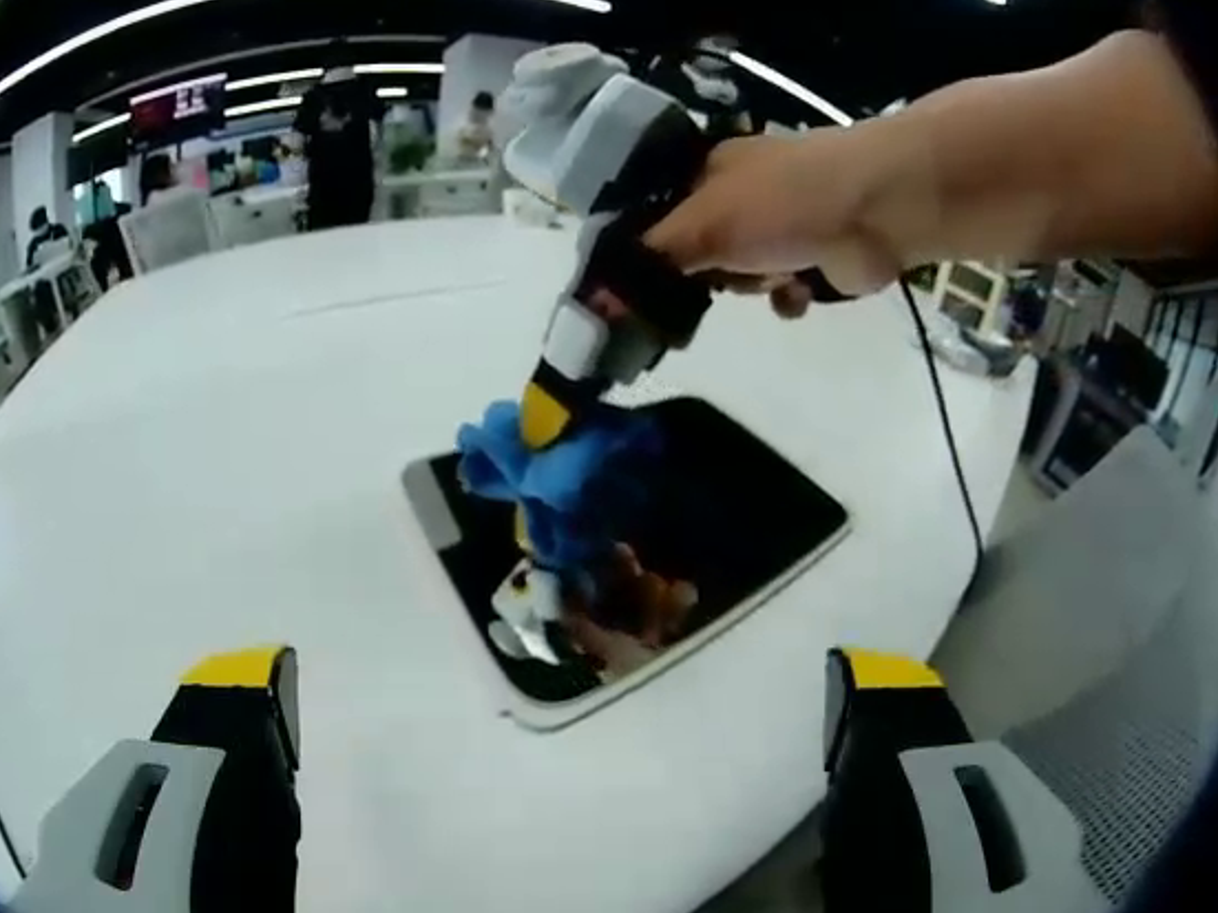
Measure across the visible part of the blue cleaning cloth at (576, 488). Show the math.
True span ≈ 9.9 cm
Edge pixels: (462, 483), (646, 492)
Span in the image = √((646 - 462)² + (492 - 483)²) = 184 px
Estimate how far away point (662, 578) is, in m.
0.210
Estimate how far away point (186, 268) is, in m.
0.740
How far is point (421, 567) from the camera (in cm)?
21.1
